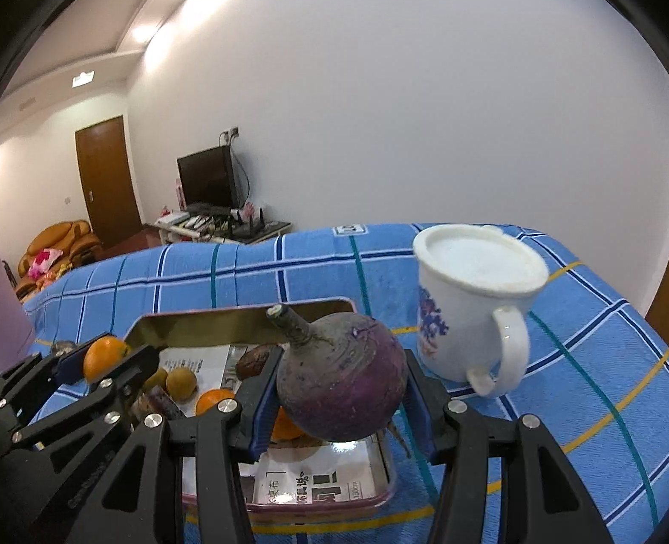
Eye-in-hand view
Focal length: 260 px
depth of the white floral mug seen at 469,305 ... 136 mm
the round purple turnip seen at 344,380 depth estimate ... 74 mm
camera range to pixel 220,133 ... 1604 mm
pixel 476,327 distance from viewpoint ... 141 mm
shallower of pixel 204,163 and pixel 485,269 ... pixel 485,269
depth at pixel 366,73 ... 928 mm
